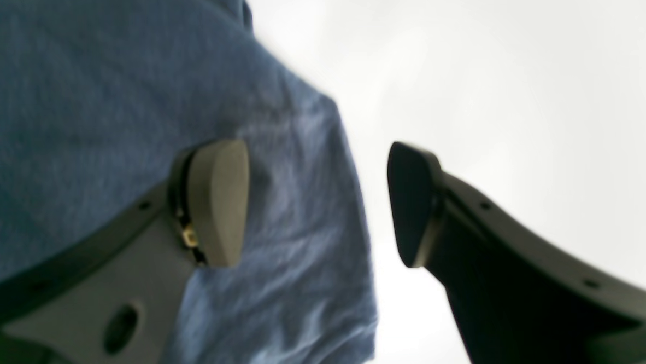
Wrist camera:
[INFO] depth at the surface at (490, 226): 7 centimeters
[INFO] the surface at (522, 137) distance to camera: 21 centimeters
[INFO] camera-to-surface at (602, 25) distance: 23 centimeters
[INFO] the surface at (366, 328) observed depth: 19 centimeters
[INFO] range to the surface at (222, 296): 16 centimeters
[INFO] the surface at (580, 165) camera depth: 22 centimeters
[INFO] the surface at (366, 328)–the surface at (522, 137) distance: 17 centimeters
